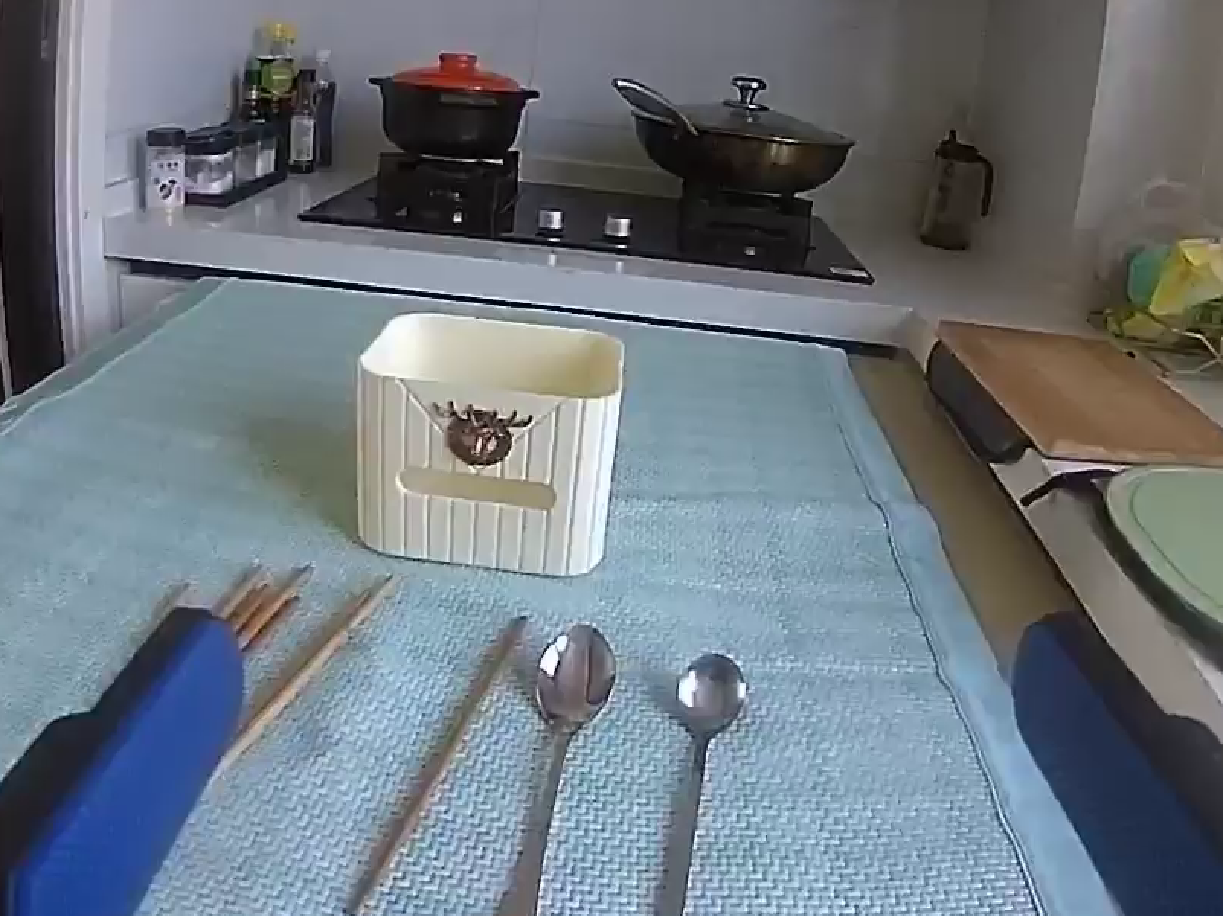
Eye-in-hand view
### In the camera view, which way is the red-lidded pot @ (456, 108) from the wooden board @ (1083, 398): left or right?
Left.

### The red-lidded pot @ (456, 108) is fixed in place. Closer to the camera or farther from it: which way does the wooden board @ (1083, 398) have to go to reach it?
Farther.

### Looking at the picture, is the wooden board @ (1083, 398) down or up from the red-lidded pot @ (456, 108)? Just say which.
Down.

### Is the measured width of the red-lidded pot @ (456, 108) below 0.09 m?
No.

